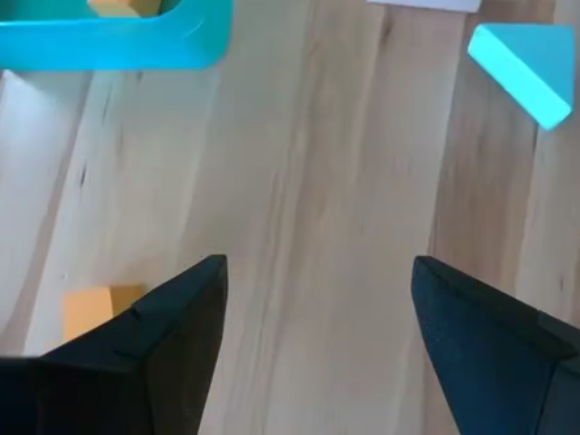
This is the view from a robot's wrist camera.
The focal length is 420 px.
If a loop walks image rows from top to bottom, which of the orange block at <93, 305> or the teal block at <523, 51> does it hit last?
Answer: the orange block
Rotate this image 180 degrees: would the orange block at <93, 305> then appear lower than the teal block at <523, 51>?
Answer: no
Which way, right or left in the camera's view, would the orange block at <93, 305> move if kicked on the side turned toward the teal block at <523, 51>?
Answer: left
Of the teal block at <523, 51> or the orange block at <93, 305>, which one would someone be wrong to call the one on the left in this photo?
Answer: the teal block
